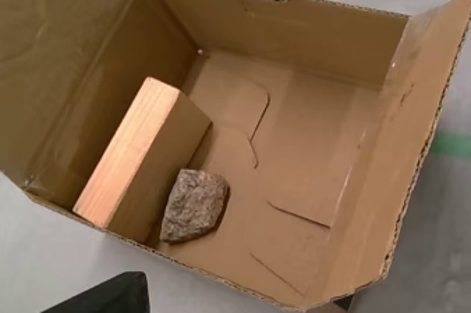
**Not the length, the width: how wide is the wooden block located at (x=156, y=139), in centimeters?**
6.0cm.

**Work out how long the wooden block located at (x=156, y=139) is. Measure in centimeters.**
12.1cm.

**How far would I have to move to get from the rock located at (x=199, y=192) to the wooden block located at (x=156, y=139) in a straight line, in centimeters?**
5.4cm.

